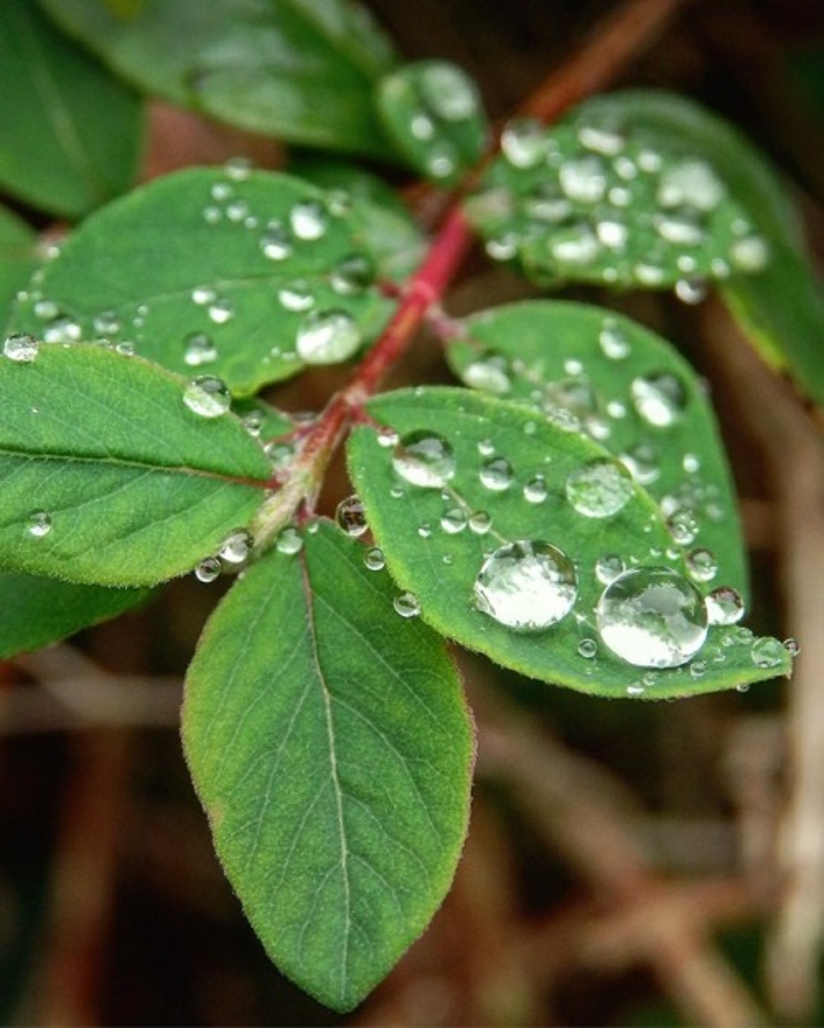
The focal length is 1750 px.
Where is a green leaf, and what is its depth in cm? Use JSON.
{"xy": [328, 763], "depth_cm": 9.5}
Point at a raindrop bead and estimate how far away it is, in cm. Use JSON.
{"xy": [651, 618], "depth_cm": 9.3}
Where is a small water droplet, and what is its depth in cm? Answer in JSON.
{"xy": [526, 585], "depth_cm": 9.4}
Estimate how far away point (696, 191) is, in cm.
14.1
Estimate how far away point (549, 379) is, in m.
0.125
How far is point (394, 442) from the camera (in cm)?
10.5
